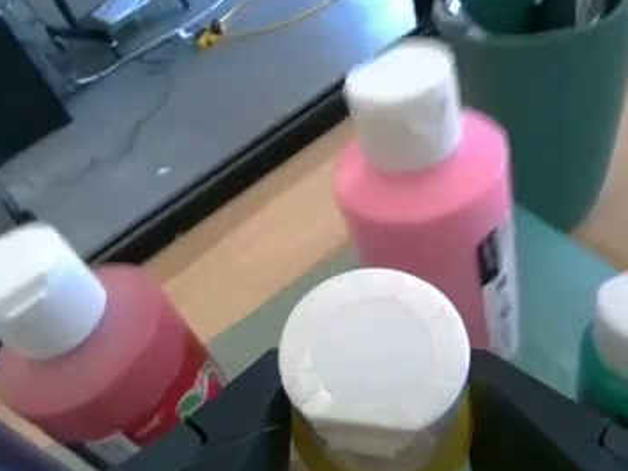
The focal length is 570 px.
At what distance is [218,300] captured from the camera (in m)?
0.346

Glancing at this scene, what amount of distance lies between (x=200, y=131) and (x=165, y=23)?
1.188 meters

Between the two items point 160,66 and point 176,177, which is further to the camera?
point 160,66

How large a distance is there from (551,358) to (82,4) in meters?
3.583

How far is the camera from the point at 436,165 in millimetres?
150

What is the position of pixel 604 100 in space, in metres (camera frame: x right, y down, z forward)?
(0.122, -0.057, 0.242)

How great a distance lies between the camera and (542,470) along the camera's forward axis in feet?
0.226

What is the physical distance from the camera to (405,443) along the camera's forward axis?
0.077 metres

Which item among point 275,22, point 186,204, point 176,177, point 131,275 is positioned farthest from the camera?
point 275,22

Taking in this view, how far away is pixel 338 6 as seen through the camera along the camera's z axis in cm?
267.6

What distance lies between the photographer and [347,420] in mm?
75

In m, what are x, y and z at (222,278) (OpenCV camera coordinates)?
(-0.057, 0.028, 0.359)

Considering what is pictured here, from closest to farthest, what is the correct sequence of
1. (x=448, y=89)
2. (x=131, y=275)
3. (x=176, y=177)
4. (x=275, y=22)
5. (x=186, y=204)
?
(x=448, y=89) → (x=131, y=275) → (x=186, y=204) → (x=176, y=177) → (x=275, y=22)

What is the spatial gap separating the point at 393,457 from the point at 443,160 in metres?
0.090

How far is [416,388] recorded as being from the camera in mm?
76

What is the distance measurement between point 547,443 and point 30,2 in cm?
357.4

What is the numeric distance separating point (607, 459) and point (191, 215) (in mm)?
359

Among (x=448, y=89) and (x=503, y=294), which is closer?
(x=448, y=89)

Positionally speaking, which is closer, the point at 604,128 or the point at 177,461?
the point at 177,461

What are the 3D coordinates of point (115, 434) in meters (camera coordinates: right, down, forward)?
(-0.052, 0.053, 0.148)

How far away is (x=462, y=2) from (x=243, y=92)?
2169mm

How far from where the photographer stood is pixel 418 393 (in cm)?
7.6

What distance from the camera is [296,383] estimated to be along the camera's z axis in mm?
79
